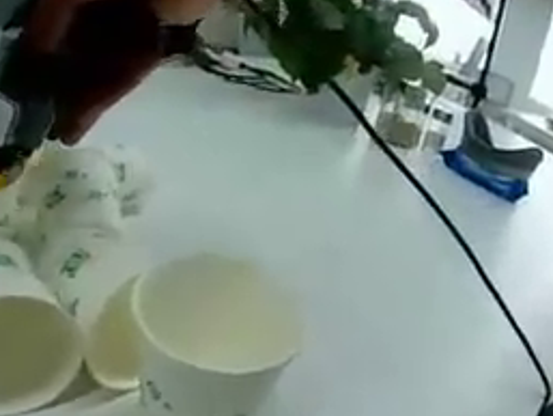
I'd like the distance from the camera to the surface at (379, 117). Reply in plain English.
That's 91.0cm.
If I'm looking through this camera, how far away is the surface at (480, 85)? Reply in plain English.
Depth: 212.5cm.
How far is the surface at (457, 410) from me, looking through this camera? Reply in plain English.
27.3cm or so.
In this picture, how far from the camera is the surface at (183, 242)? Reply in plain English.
About 37.4cm.
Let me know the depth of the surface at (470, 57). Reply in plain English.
210.2cm from the camera.
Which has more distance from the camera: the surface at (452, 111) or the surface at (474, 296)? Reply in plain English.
The surface at (452, 111) lies farther out.
